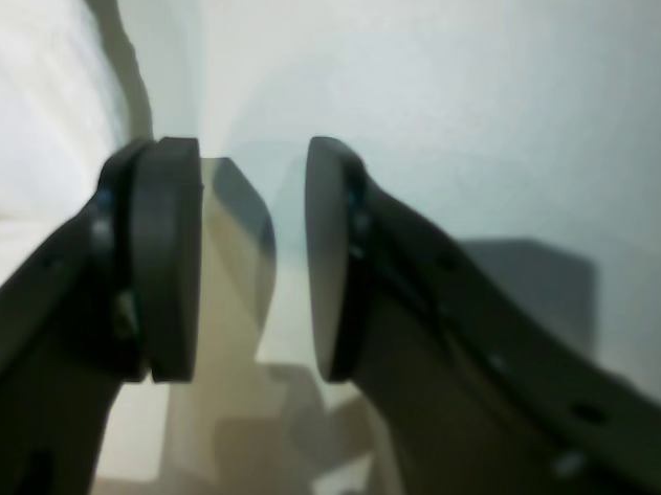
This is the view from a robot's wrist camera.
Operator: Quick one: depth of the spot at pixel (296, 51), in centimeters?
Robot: 13.3 centimeters
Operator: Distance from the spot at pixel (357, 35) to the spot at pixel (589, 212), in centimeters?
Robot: 6.5 centimeters
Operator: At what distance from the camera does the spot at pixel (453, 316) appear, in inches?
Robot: 2.8 inches
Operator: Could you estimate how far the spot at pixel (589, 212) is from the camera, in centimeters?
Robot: 13.0 centimeters
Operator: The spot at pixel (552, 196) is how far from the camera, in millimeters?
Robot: 130 millimeters
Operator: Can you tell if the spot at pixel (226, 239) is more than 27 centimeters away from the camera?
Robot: no
